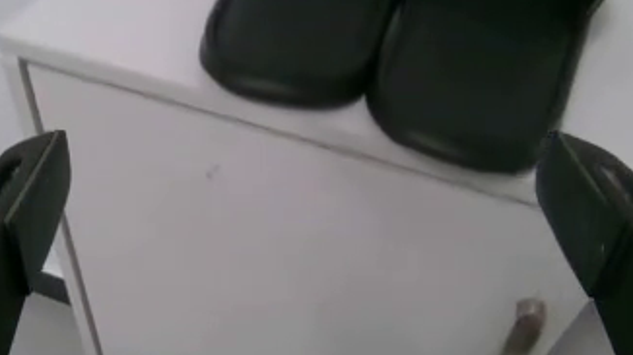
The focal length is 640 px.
the plain white cabinet near 230,282 depth estimate (centimeters): 35.5
the silver handle near 513,352–the slippers near 412,4 distance (centimeters): 17.3
more distant of the slippers near 412,4 / the spot at pixel 206,291: spot at pixel 206,291
distance between the plain white cabinet near 230,282 and the spot at pixel 480,245 (centimeters): 14.3
